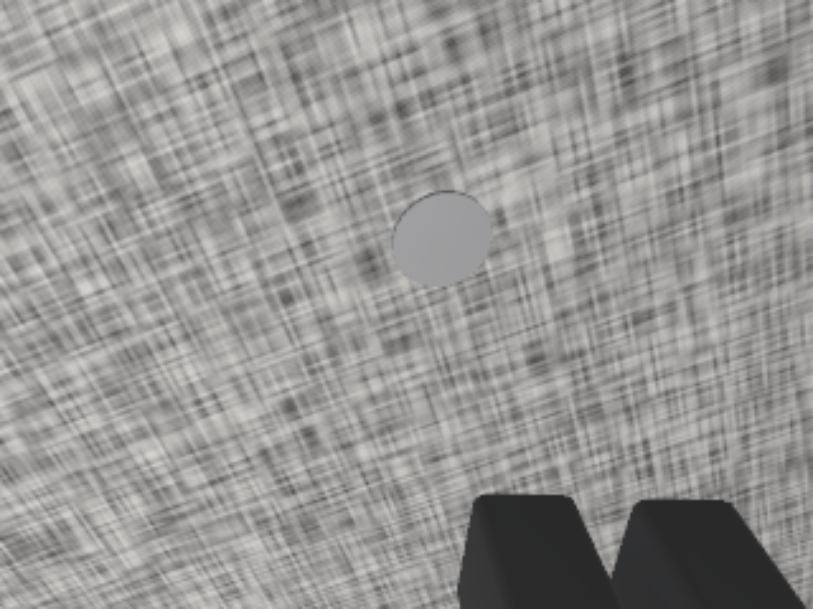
(1) From the wrist camera view, how far is the coin from the fingertips?
Solution: 0.116 m
